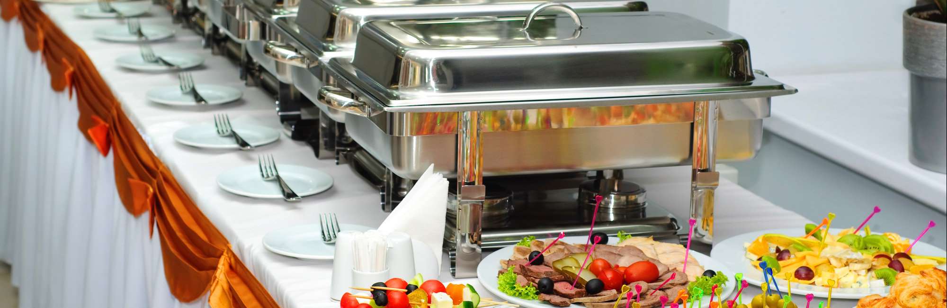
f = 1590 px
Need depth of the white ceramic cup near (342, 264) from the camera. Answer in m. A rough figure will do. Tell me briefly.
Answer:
1.9 meters.
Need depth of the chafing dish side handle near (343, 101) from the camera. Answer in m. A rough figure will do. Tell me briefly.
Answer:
2.1 meters.
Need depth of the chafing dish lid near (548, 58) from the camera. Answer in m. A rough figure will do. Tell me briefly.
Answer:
2.1 meters.
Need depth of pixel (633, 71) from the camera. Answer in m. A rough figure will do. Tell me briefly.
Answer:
2.1 meters.
